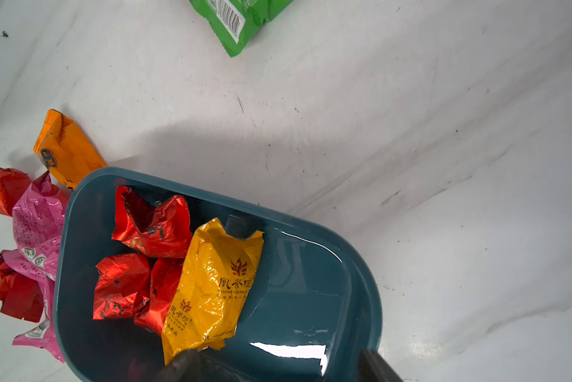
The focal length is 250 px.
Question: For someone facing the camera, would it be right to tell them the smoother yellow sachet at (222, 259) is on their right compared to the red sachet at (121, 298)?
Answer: no

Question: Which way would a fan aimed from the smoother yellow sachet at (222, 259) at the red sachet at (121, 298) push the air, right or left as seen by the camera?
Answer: left

